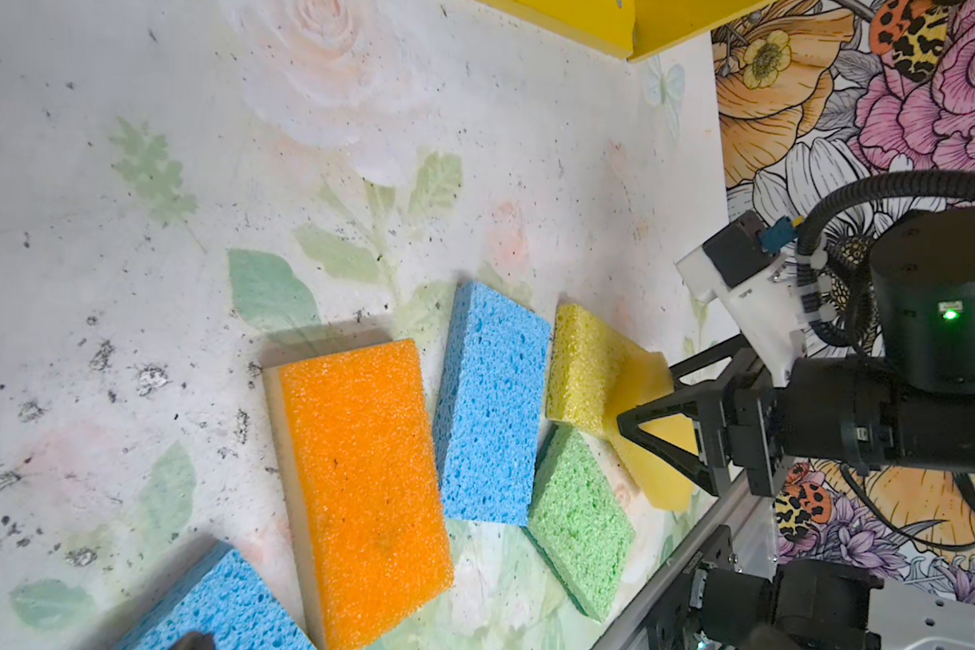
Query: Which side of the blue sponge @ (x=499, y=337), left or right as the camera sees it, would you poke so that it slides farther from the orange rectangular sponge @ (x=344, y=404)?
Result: left
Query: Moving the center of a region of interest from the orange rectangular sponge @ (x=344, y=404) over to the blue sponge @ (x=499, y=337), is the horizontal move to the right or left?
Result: right
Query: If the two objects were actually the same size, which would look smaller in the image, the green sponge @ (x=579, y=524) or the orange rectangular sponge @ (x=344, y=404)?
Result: the green sponge
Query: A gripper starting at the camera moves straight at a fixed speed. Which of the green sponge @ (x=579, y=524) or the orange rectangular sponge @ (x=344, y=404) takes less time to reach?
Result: the orange rectangular sponge
